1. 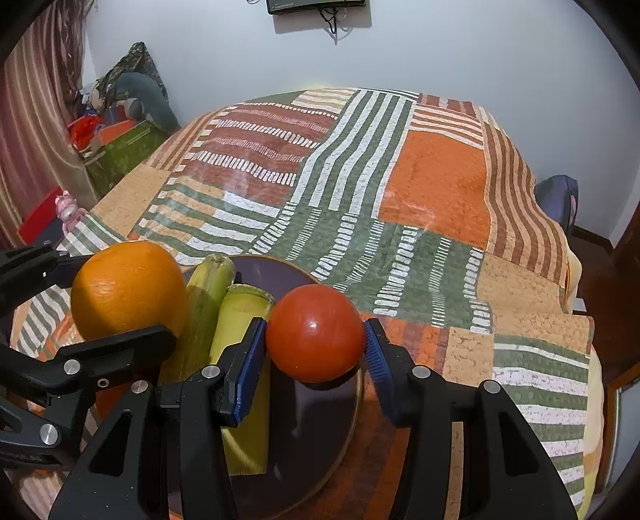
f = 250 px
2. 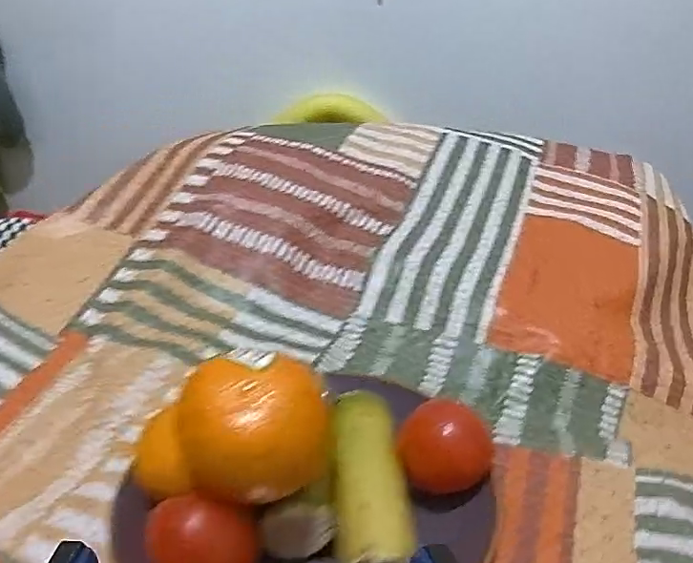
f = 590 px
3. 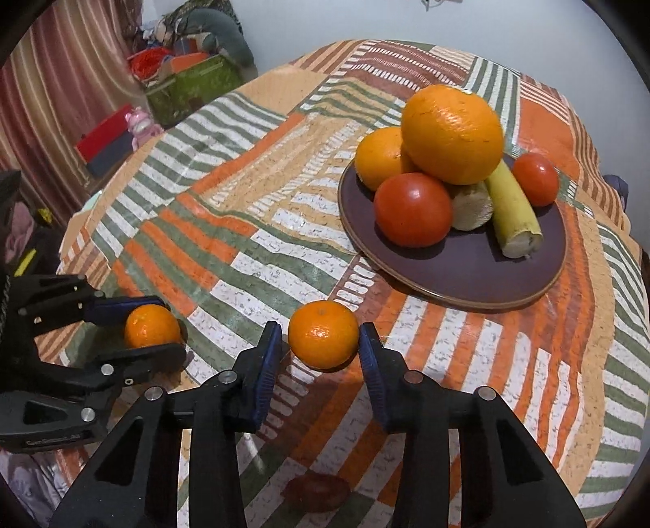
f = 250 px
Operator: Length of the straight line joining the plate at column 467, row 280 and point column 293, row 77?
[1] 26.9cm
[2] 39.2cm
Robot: 2
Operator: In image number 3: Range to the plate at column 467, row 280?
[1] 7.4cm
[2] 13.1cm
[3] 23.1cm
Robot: 2
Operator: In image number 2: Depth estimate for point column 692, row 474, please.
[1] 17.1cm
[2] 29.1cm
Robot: 2
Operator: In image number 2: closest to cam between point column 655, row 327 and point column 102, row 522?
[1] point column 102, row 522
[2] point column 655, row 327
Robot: 1
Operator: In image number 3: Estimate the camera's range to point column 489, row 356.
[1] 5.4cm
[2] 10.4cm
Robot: 2
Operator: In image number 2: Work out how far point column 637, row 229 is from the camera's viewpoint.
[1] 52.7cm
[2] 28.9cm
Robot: 1
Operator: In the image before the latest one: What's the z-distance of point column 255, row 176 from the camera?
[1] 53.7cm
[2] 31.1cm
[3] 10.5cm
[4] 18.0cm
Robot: 1
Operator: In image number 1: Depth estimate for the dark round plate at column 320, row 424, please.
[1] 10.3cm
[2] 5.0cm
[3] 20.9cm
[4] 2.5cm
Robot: 1
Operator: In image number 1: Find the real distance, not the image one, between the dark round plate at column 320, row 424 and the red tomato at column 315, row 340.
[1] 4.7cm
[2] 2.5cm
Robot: 1
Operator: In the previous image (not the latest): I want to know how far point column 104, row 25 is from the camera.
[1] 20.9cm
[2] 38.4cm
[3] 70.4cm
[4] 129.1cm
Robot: 4
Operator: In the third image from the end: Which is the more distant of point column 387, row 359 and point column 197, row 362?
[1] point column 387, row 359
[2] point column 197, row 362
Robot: 2
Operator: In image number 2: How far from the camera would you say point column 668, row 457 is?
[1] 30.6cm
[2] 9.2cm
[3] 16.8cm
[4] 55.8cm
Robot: 1
